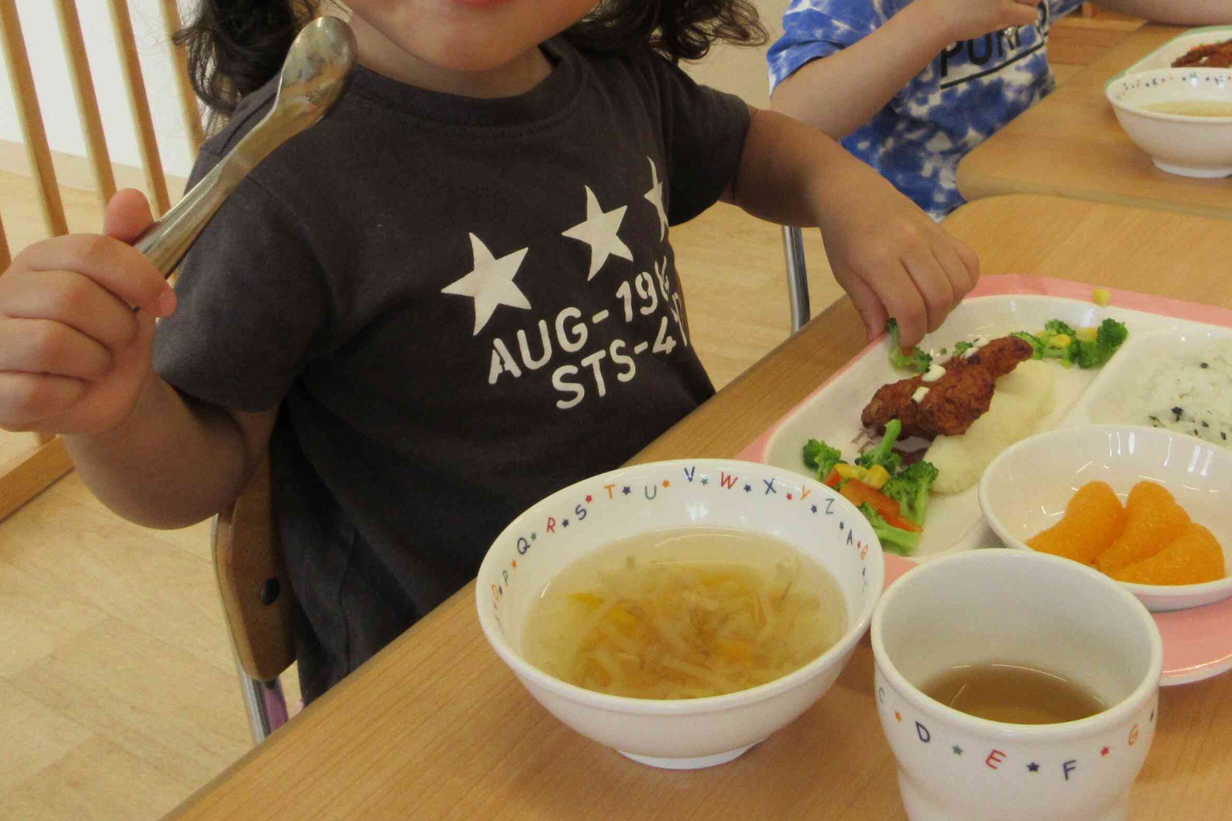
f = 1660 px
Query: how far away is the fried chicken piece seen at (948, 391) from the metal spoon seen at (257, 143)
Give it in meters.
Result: roughly 0.245 m
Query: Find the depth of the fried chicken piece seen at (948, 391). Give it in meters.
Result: roughly 0.577 m
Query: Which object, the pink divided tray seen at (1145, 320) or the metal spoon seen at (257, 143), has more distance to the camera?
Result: the pink divided tray
